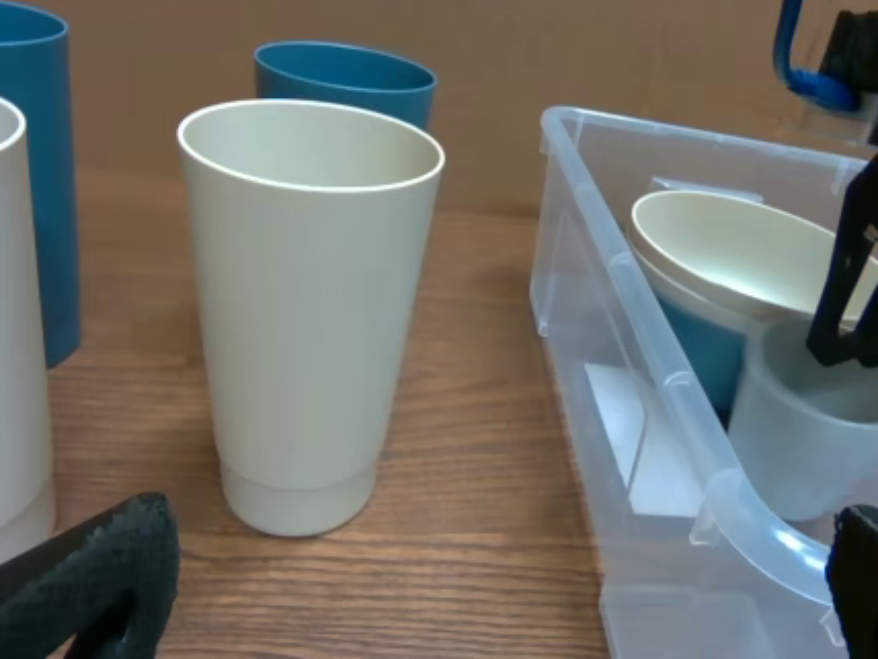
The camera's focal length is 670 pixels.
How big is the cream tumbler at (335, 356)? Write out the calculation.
Actual size ≈ 17.5 cm
Endpoints: (306, 102), (354, 512)
Size in pixels = √((354 - 306)² + (512 - 102)²) = 413 px
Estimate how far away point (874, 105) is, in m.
0.28
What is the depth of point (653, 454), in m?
0.23
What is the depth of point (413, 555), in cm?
29.0
